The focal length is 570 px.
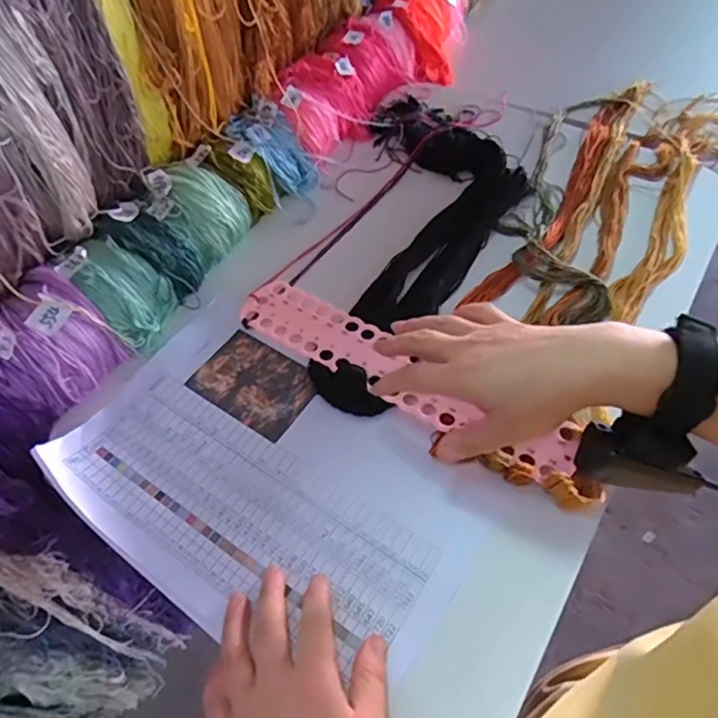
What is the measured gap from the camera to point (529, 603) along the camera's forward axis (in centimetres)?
37.3

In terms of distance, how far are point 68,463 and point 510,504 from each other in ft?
1.05

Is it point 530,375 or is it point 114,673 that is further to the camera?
point 114,673

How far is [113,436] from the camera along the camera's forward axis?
1.439 feet

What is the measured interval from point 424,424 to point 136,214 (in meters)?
0.29

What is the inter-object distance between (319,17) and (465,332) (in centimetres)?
45.1

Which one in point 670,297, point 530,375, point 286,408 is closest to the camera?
point 530,375

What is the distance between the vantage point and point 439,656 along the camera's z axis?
0.36m

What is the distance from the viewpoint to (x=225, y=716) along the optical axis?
0.32 metres

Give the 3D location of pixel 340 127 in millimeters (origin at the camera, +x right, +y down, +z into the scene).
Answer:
(-20, -251, 618)

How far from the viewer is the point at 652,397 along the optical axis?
0.32 m

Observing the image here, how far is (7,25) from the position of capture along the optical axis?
35.2 cm

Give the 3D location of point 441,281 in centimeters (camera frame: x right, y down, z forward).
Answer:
(7.4, -7.0, 51.6)

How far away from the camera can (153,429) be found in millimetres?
443

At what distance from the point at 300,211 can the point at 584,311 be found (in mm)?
284

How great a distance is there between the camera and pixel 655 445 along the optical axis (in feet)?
1.09

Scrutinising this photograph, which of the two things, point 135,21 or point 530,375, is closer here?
point 530,375

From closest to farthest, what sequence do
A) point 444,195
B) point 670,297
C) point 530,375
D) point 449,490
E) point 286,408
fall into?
point 530,375, point 449,490, point 286,408, point 444,195, point 670,297

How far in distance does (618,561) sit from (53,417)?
1248 millimetres

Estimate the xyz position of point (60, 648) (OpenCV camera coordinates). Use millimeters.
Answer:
(-293, 285, 561)

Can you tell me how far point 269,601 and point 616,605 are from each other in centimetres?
112.7

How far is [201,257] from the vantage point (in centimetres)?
50.3

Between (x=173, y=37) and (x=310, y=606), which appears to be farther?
(x=173, y=37)
